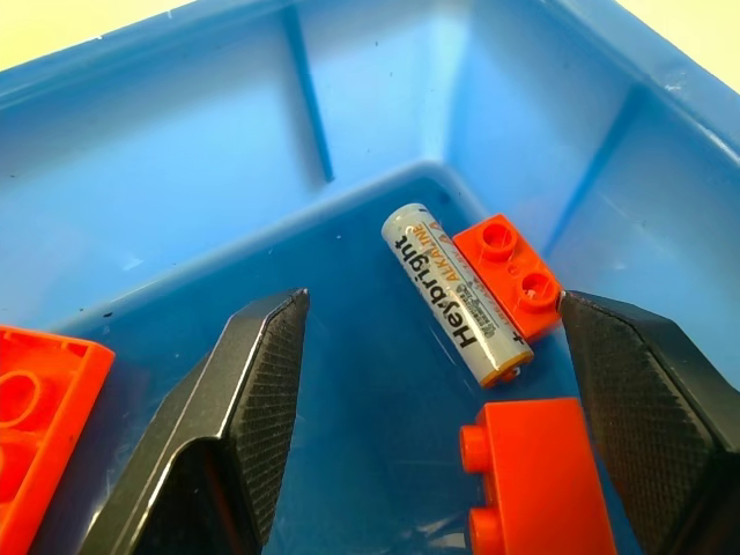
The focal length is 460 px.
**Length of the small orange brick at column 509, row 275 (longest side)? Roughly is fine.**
Approx. 3 centimetres

